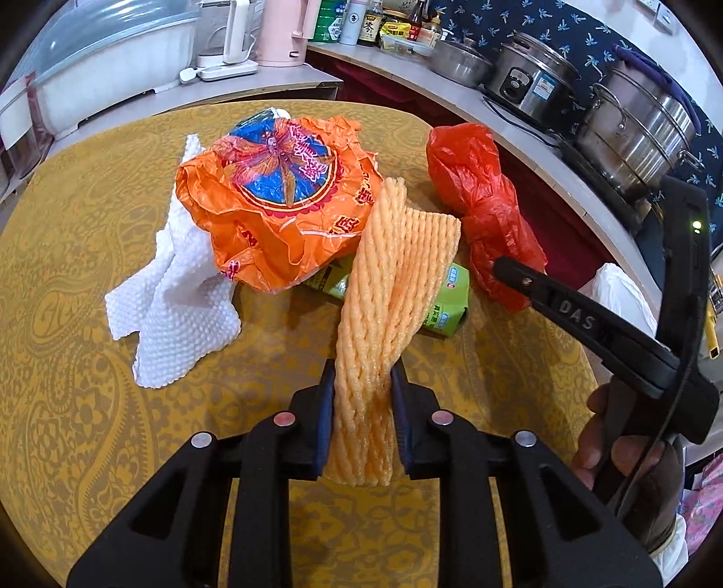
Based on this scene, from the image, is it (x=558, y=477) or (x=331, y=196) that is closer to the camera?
(x=558, y=477)

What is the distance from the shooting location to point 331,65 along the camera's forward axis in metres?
0.561

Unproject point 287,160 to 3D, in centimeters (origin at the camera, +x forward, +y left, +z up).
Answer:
(12.4, 3.8, 6.6)

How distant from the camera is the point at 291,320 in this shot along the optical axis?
0.157m

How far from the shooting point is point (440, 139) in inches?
7.71

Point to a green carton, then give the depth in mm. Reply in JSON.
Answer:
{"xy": [445, 303], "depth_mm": 160}

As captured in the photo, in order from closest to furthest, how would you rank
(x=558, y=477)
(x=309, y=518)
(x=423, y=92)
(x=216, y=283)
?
(x=558, y=477) → (x=309, y=518) → (x=216, y=283) → (x=423, y=92)

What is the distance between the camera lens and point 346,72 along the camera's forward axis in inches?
21.66

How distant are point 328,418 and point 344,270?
95 millimetres

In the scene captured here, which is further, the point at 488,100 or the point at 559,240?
the point at 488,100

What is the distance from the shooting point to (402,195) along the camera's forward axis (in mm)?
124

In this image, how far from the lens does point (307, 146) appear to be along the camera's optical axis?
0.441 ft

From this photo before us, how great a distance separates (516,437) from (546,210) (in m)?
0.536

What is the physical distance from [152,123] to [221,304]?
32.7 cm

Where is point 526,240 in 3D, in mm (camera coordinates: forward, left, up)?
(173, -118, 38)

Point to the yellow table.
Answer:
[82,362]

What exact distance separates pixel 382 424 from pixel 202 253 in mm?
110

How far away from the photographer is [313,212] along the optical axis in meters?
0.123

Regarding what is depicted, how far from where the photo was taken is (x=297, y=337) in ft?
0.501

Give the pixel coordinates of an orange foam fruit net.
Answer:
(389, 290)

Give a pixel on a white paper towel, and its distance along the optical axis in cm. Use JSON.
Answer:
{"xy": [176, 299], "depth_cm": 11.1}
